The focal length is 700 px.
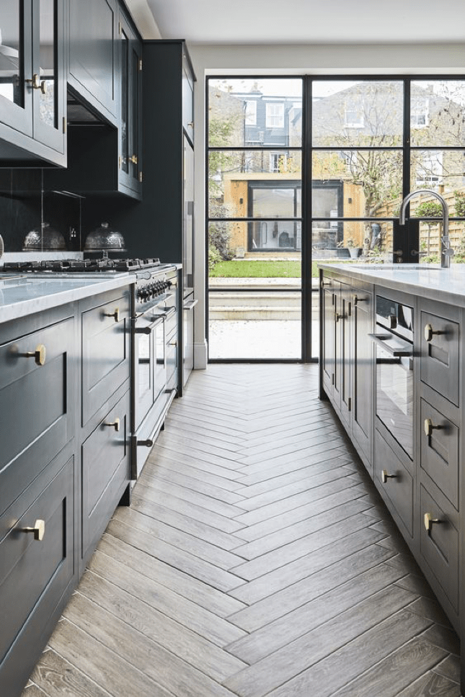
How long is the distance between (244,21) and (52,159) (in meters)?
3.22

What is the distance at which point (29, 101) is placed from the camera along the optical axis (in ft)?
7.47

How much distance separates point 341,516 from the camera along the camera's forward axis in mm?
2490

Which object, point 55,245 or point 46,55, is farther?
point 55,245

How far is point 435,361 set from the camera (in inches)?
68.4

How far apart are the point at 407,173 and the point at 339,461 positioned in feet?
12.1

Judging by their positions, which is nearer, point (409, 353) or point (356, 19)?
point (409, 353)

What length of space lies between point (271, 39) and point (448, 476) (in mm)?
4898

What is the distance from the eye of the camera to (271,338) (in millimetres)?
6254

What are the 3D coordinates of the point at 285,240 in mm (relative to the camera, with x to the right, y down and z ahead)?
(464, -956, 6168)

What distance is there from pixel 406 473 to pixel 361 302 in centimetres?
102

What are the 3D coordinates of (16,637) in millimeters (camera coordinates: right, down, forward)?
(-399, 534, 1291)

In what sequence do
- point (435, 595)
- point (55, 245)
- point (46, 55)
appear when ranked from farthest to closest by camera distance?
point (55, 245), point (46, 55), point (435, 595)

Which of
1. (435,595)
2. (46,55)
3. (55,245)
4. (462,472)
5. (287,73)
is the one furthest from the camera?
(287,73)

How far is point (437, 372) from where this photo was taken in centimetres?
170

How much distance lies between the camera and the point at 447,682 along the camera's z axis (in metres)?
1.48

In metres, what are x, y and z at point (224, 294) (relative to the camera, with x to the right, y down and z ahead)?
(-0.07, -0.48, 6.20)

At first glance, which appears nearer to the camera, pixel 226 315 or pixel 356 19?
pixel 356 19

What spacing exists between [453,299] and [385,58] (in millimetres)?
4947

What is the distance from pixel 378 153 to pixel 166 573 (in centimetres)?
489

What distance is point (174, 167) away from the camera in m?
4.76

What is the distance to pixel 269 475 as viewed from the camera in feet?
9.77

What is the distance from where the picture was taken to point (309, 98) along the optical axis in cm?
604
